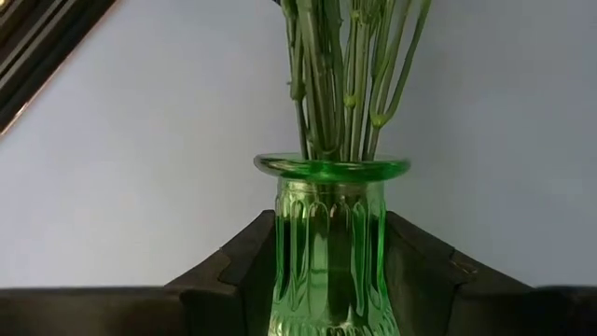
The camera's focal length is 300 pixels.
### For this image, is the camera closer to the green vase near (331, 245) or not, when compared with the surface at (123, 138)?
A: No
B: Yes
B

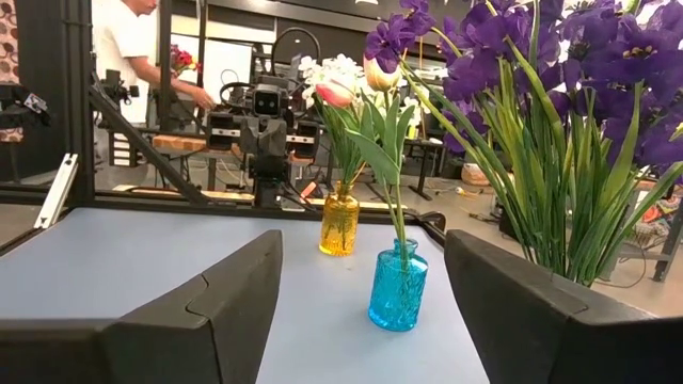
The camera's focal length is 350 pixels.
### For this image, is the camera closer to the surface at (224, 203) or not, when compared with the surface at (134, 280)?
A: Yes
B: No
B

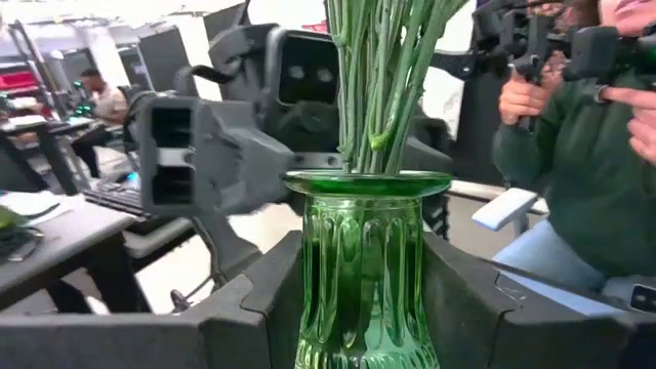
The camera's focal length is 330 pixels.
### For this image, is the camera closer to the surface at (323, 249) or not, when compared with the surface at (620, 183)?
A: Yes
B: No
A

